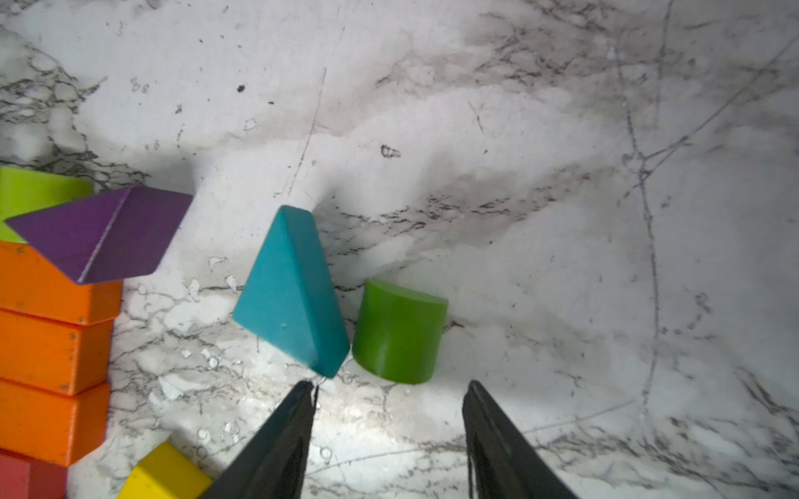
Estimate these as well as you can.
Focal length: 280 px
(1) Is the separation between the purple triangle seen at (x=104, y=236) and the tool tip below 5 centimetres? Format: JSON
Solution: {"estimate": false}
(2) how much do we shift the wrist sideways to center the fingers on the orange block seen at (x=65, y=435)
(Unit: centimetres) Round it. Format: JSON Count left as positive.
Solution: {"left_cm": 14}
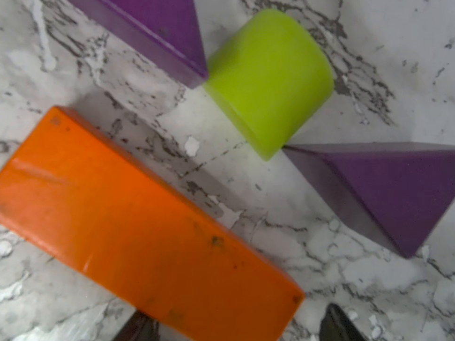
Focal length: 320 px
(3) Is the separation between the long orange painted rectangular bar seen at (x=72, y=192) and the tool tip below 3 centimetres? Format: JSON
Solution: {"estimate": false}
